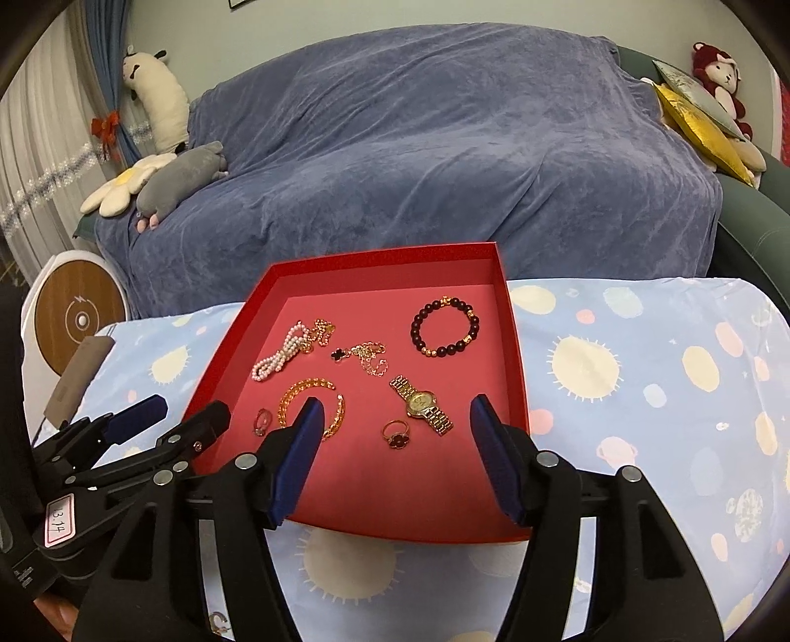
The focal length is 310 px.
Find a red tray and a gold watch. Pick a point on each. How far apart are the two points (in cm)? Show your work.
Red tray: at (429, 491), depth ~ 17.2 cm
Gold watch: at (420, 402), depth ~ 21.1 cm
Offset across the image ~ 5.1 cm
Depth offset = 21.1 - 17.2 = 3.9 cm
Distance = sqrt(offset across the image**2 + depth offset**2) = sqrt(5.1**2 + 3.9**2) = 6.4 cm
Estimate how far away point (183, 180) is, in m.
0.854
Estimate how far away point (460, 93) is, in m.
0.793
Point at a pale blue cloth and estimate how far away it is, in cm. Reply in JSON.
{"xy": [612, 344], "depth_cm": 22.1}
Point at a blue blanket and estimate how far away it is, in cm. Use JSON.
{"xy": [514, 137], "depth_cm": 70.0}
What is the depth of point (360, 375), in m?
0.249
